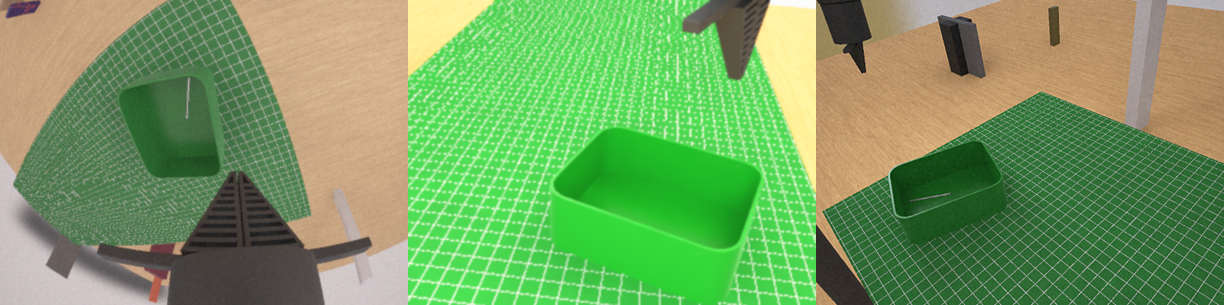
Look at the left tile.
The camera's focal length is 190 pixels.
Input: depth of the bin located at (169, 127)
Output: Estimated at 384 millimeters.
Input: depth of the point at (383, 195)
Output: Estimated at 1554 millimeters.
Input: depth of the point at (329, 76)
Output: Estimated at 1032 millimeters.
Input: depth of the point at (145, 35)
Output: Estimated at 283 millimeters.
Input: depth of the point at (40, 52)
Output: Estimated at 1197 millimeters.
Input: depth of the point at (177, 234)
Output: Estimated at 653 millimeters.
